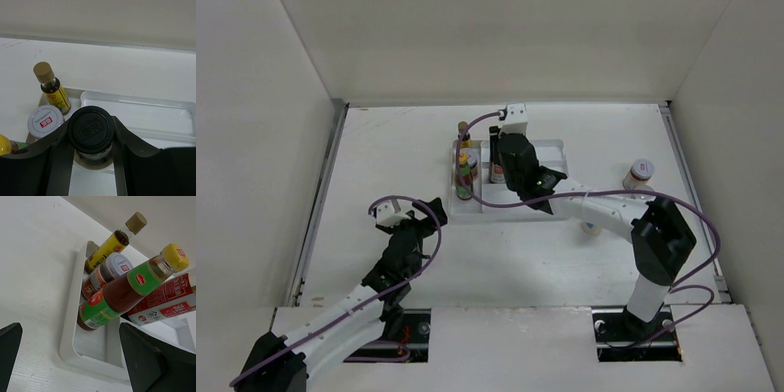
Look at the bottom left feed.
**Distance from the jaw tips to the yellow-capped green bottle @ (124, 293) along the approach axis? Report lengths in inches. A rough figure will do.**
3 in

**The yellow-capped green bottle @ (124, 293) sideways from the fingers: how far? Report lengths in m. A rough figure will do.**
0.07 m to the right

